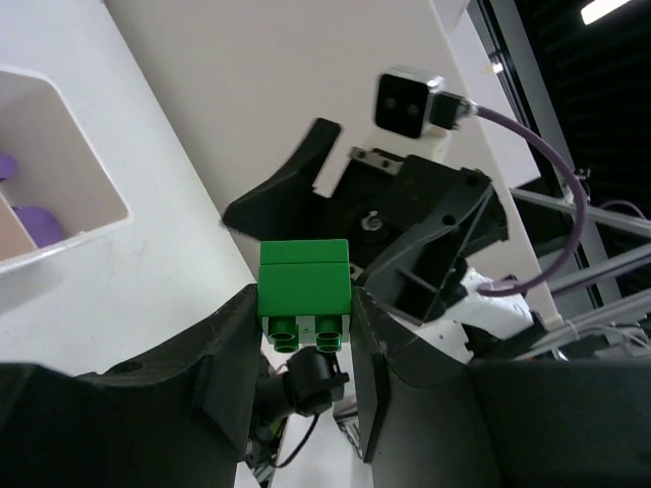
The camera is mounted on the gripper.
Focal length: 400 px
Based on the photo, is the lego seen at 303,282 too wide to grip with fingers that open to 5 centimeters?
no
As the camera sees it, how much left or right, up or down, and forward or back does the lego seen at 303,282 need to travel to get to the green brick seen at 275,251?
1.0 centimeters to the left; 1.0 centimeters up; 0.6 centimeters forward
